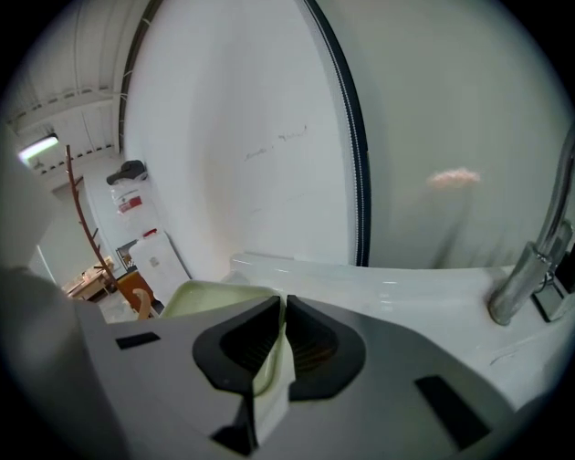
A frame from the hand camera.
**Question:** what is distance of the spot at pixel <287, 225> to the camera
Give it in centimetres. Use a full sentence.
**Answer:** The spot at pixel <287, 225> is at a depth of 23.3 centimetres.

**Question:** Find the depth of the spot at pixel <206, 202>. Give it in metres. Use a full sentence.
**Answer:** The distance between the lens and the spot at pixel <206, 202> is 0.342 metres.

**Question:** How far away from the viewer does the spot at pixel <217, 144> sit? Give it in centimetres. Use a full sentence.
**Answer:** Looking through the camera, the spot at pixel <217, 144> is about 23.5 centimetres away.

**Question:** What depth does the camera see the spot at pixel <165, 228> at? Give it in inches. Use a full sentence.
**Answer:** Looking through the camera, the spot at pixel <165, 228> is about 31.3 inches away.

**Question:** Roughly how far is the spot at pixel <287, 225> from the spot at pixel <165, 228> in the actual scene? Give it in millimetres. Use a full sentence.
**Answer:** From the spot at pixel <287, 225> to the spot at pixel <165, 228> it is 1038 millimetres.

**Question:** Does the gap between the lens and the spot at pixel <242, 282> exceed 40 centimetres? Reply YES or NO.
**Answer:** NO.

